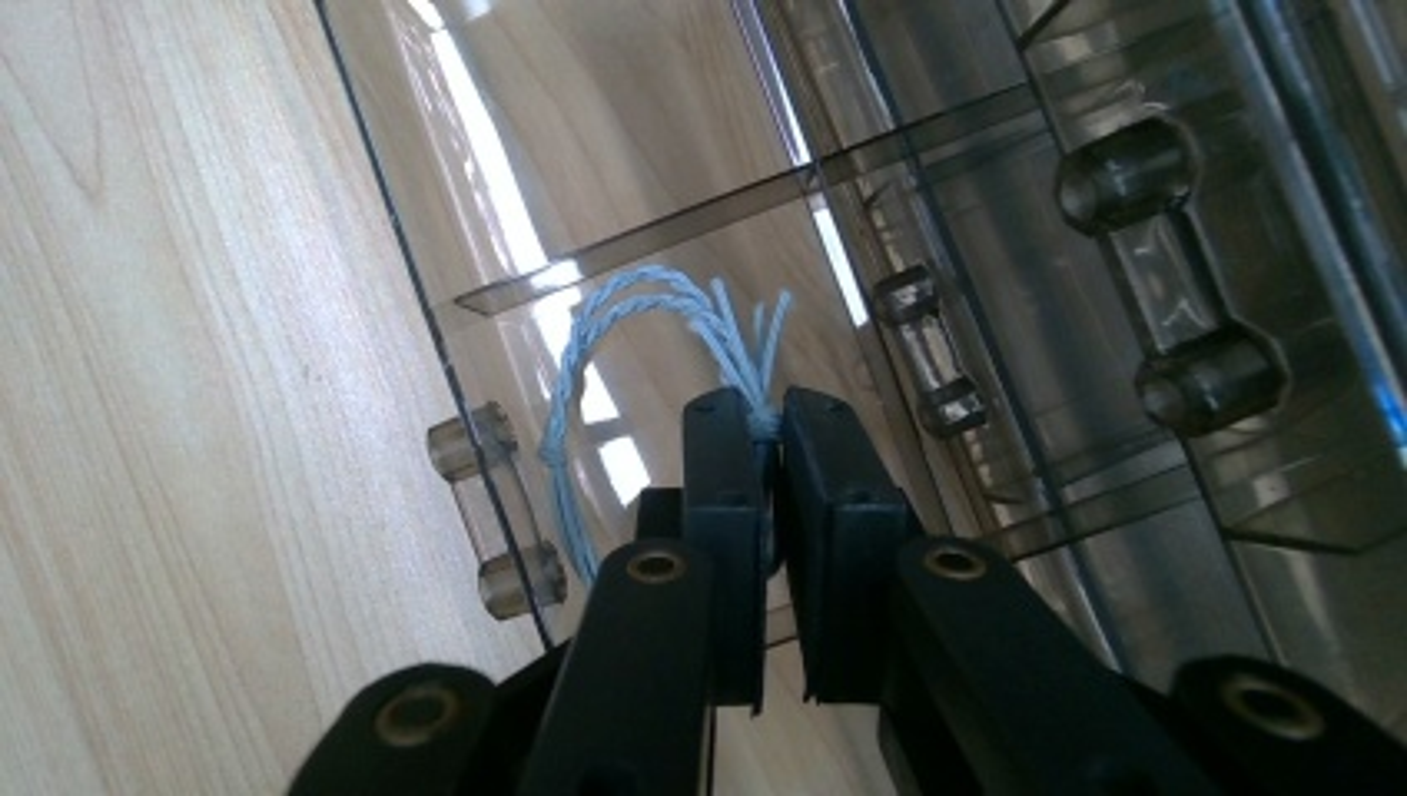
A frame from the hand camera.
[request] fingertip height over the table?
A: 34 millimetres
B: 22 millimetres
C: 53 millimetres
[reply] C: 53 millimetres
